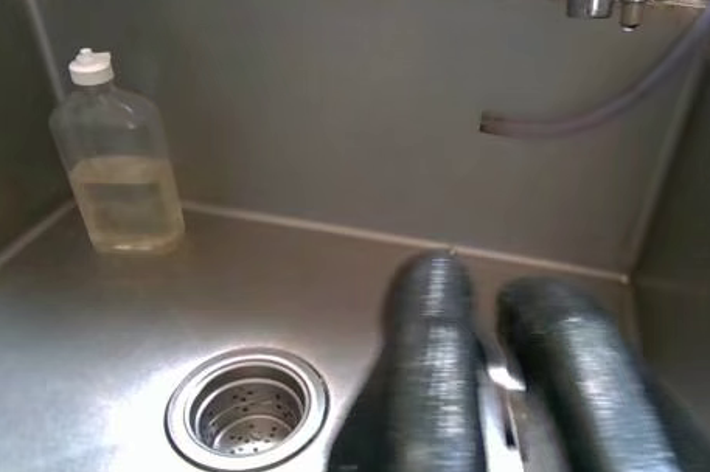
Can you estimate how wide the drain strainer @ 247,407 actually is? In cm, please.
It's about 10.7 centimeters across.

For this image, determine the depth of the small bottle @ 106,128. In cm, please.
Roughly 47.7 centimeters from the viewpoint.

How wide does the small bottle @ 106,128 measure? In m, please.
0.082 meters

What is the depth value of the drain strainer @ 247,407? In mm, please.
Approximately 433 millimeters.

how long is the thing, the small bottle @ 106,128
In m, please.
It's 0.174 meters long.

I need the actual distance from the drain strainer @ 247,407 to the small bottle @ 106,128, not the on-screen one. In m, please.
About 0.243 meters, straight-line.

